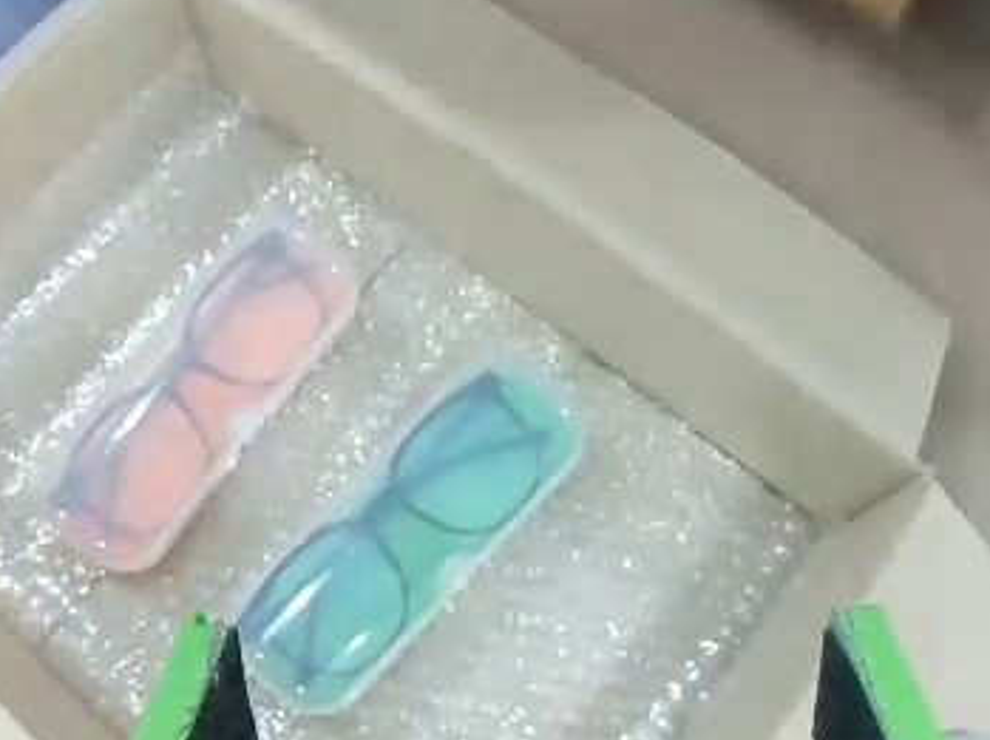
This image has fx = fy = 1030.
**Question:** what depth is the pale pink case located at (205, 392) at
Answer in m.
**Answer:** 0.433

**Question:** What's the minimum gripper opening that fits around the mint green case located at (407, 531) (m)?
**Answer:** 0.050

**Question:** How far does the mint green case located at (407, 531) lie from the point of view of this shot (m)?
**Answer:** 0.381

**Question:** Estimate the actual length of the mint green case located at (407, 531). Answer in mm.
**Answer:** 157

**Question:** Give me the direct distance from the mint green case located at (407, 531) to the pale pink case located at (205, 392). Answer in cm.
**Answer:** 11.6

